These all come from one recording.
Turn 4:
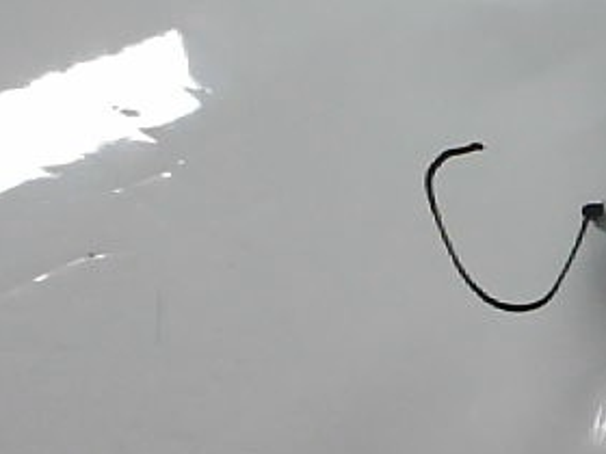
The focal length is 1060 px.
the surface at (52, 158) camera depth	12.6 inches
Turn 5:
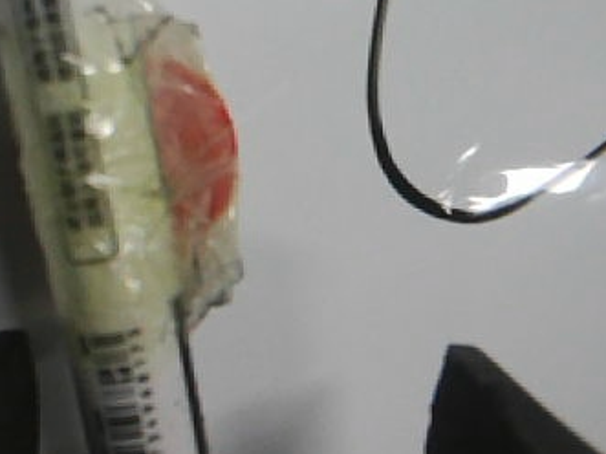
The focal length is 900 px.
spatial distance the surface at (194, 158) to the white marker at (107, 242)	0.7 inches
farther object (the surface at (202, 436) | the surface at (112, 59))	The surface at (202, 436)
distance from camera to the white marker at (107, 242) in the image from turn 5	4.2 inches
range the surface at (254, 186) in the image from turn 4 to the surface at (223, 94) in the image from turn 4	1.3 inches
